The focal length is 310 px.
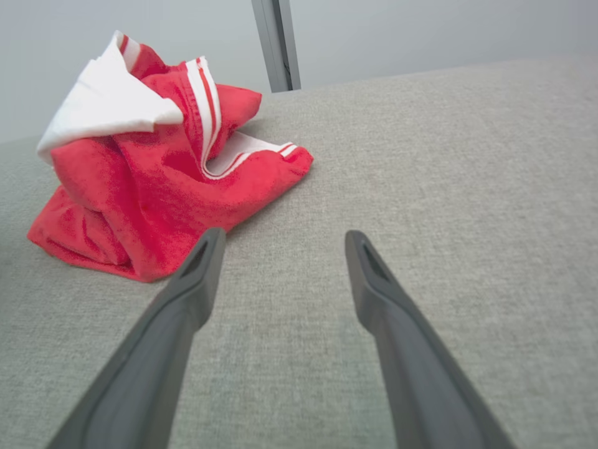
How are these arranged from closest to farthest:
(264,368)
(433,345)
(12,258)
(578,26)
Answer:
(433,345) < (264,368) < (12,258) < (578,26)

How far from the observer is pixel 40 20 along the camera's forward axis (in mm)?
548

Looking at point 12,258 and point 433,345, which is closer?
point 433,345

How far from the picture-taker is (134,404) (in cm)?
5.5

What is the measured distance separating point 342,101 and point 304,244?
0.185m

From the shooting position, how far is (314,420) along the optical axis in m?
0.111

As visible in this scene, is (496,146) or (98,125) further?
(496,146)

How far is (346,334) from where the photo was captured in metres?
0.129

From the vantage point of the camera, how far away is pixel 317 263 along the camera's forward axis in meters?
0.155

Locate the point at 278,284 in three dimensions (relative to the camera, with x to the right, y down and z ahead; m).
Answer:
(-0.010, 0.029, 0.150)

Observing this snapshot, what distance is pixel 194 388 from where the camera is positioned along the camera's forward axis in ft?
0.405

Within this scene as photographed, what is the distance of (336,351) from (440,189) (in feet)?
0.368

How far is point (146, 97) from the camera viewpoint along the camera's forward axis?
0.155 m

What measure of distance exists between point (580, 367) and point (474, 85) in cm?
25.2

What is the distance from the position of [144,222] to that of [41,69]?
74.0 cm

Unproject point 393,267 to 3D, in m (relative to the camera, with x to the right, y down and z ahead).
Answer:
(0.045, 0.020, 0.147)

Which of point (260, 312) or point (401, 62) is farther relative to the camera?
point (401, 62)

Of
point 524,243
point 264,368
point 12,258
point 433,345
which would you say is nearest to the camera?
point 433,345

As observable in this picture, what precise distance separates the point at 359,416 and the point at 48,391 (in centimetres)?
13.7

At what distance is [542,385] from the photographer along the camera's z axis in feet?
0.354

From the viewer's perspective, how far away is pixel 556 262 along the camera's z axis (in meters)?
0.138

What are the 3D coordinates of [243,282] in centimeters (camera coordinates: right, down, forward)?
(-2.8, 2.9, 15.4)
